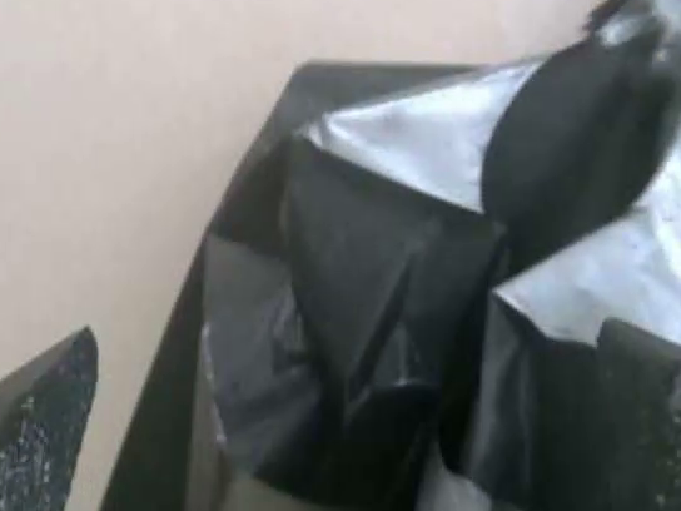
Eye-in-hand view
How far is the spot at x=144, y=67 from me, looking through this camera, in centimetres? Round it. 38 centimetres
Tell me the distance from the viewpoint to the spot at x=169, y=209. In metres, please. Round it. 0.37 metres
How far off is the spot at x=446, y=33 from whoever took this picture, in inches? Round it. 13 inches
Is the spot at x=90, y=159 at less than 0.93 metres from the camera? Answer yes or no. yes
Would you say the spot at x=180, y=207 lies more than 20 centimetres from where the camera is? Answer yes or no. yes
